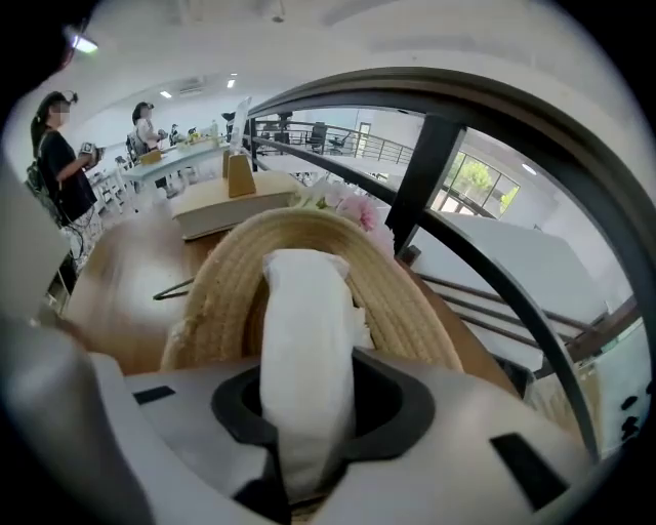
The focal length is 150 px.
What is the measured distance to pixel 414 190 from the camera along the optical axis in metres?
0.22

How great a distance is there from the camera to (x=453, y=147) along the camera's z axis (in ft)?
0.50

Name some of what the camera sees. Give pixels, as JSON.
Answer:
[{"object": "tissue", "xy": [302, 328]}]

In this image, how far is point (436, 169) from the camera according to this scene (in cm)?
18.3
